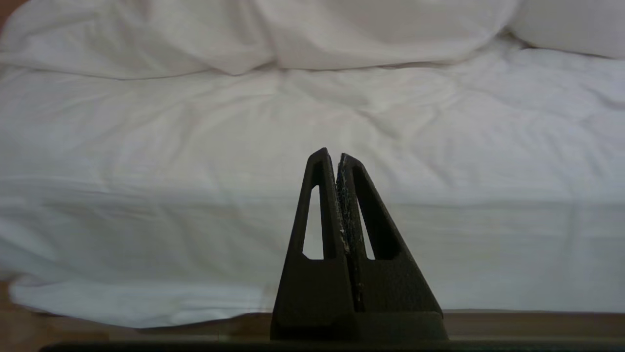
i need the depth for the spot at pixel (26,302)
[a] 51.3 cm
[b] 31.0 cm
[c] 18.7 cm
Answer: a
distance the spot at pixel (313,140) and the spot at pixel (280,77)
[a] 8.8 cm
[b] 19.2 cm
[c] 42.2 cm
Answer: b
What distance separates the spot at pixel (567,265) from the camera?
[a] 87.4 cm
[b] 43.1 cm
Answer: b
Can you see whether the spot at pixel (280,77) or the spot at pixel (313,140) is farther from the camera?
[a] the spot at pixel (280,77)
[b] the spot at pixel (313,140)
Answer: a
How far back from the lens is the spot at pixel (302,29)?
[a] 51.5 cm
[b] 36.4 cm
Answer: a
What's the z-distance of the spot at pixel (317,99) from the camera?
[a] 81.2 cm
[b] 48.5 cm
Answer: b
